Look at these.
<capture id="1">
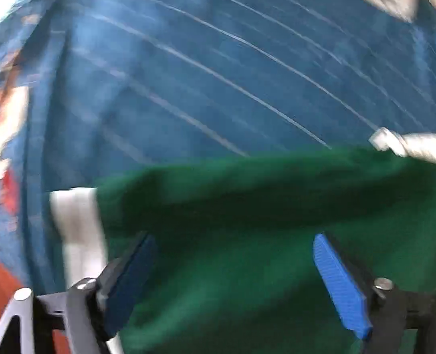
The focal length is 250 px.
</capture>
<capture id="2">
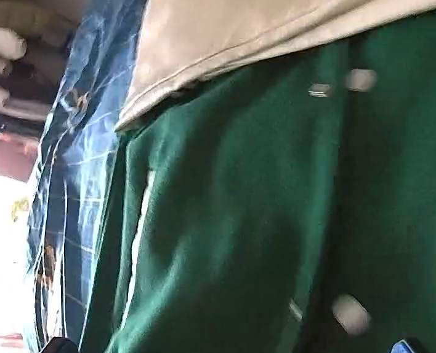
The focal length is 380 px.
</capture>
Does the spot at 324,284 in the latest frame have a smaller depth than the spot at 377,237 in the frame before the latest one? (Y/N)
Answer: Y.
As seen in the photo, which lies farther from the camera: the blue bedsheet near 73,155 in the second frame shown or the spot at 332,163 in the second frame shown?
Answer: The blue bedsheet near 73,155 in the second frame shown.
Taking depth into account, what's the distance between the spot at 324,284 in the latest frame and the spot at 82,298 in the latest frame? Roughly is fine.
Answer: 34 centimeters.
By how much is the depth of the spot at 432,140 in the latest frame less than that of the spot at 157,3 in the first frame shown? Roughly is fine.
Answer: 13 centimeters.
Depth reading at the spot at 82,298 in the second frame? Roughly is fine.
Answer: 42 centimeters.
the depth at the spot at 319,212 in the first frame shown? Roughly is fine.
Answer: 22 centimeters.
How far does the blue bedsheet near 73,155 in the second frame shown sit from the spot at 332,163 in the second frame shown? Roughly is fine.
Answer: 56 centimeters.
